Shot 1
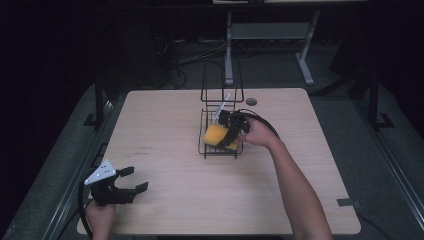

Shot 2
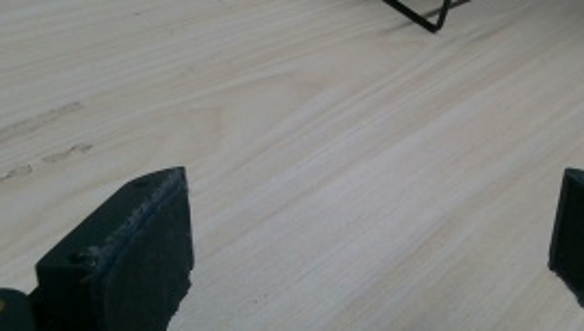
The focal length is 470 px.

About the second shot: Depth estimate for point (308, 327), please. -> The camera is 15.9 cm from point (308, 327).
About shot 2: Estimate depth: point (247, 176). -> That's 20.1 cm.
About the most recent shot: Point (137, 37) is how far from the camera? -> Roughly 25.8 cm.
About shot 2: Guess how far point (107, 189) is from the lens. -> 19.2 cm from the camera.
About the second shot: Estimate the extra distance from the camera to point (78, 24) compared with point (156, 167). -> By about 6.1 cm.
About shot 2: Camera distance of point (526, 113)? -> Estimated at 24.3 cm.
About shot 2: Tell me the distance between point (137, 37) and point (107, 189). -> I get 10.3 cm.
